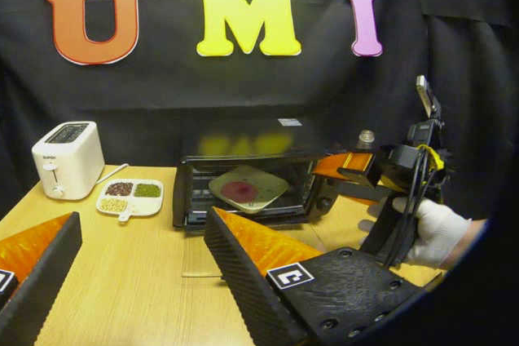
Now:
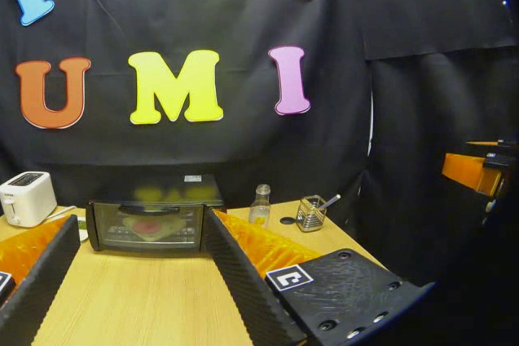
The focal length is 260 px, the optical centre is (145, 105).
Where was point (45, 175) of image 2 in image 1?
[91, 126]
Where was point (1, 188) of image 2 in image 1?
[36, 149]
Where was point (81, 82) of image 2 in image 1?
[133, 6]
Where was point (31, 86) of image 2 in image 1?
[67, 14]
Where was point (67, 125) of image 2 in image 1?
[116, 58]
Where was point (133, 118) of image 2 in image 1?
[200, 49]
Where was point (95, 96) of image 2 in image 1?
[152, 23]
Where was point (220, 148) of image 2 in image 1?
[298, 89]
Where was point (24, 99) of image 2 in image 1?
[59, 31]
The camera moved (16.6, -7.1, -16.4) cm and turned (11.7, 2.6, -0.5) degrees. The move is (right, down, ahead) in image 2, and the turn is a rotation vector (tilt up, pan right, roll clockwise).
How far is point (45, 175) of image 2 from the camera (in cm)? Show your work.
In image 1: (91, 126)
Lens distortion: too large to triangulate
Estimated depth ≈ 78.8 cm
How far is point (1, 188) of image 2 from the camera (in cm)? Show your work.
In image 1: (36, 149)
Lens distortion: too large to triangulate
Estimated depth ≈ 63.3 cm
